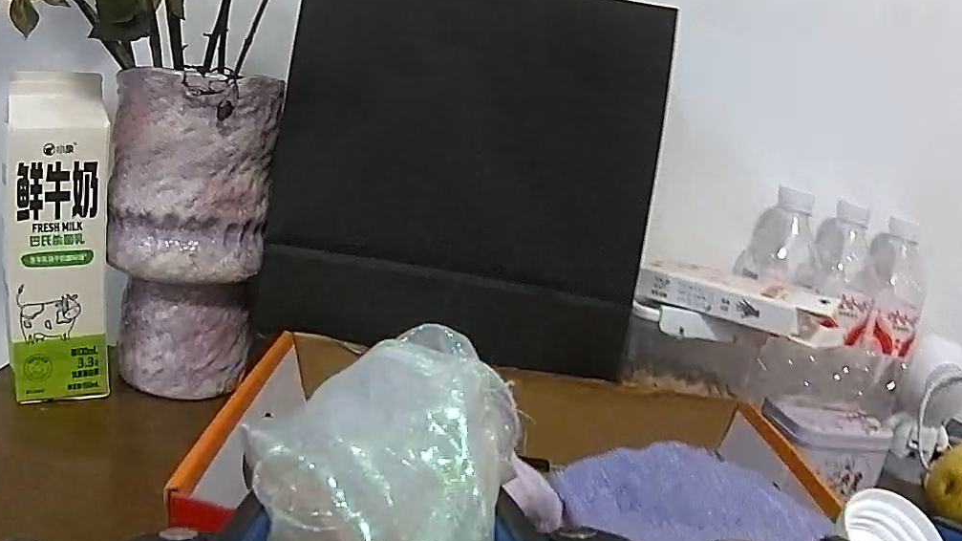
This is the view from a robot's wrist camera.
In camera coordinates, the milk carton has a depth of 42.7 cm.
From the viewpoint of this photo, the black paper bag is 45.0 cm away.
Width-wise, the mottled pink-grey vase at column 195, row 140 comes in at 11.0 cm.
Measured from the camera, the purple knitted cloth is 30.6 cm away.
